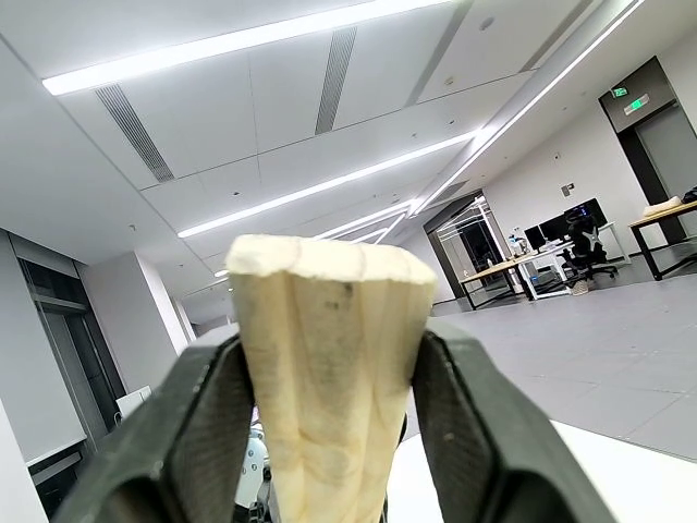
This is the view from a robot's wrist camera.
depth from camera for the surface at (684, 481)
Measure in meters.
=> 0.394 m
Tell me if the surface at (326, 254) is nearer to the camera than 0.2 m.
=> yes
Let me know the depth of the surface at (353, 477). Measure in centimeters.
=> 9.6 cm
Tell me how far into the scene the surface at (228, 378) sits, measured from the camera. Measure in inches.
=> 2.9 in
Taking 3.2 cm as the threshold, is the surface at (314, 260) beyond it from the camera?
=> yes
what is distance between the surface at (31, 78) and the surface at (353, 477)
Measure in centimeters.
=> 226.1 cm
